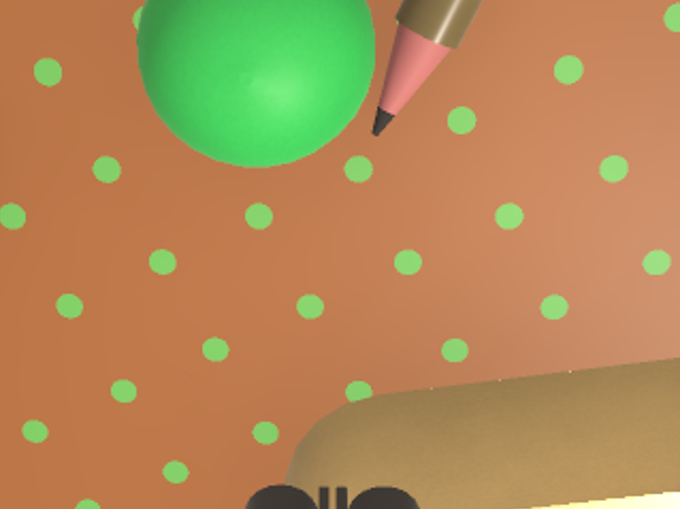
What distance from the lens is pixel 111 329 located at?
238mm

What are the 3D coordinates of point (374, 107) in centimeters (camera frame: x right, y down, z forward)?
(0.6, -2.8, 21.8)

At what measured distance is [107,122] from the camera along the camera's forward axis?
0.220 metres

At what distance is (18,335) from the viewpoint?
0.239 metres

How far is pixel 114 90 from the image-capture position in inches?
8.58

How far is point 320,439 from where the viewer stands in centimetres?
23.8

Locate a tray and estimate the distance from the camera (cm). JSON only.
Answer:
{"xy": [651, 467], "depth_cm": 20.6}

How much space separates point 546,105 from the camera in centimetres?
21.8

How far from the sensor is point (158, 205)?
227mm

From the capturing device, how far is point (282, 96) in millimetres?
178

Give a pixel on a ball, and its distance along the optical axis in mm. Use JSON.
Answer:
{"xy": [256, 47], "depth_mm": 174}

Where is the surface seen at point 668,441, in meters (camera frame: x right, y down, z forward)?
(0.058, 0.033, 0.212)
